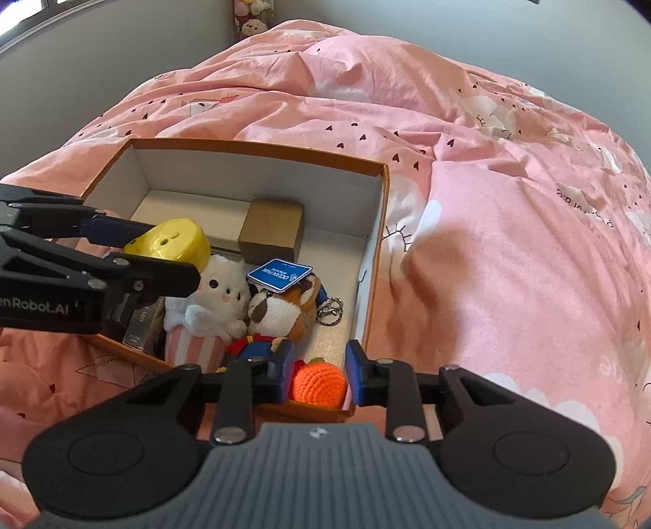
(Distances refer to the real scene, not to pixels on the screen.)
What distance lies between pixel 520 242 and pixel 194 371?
0.27 m

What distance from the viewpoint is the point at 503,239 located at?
0.789 ft

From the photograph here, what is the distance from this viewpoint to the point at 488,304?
20.8 cm

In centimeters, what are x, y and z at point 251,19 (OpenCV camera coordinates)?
(-45.0, -163.8, 141.4)

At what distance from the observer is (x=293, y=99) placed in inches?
20.76

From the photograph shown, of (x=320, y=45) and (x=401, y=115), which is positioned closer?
(x=401, y=115)

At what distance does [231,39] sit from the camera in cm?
154.2

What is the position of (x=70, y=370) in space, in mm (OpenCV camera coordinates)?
(-278, 106, 241)

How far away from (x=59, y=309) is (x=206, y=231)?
0.837ft

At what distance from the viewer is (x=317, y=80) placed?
1.795 feet

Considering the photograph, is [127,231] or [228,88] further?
[228,88]

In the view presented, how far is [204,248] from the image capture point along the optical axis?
0.530ft

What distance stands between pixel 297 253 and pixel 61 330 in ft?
0.84

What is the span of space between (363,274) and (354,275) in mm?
40

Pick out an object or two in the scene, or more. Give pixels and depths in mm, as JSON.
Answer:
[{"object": "silver packet", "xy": [143, 326], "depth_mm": 231}, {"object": "rumpled pink duvet", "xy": [488, 204], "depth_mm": 266}, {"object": "brown carton", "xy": [273, 234], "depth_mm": 302}, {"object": "white cat plush", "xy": [212, 301], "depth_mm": 233}, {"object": "blue tag", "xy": [279, 275], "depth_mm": 262}, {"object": "crocheted orange", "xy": [320, 381], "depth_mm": 217}]

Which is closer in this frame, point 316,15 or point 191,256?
point 191,256

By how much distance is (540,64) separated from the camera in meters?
1.08

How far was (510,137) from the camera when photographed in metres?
0.52
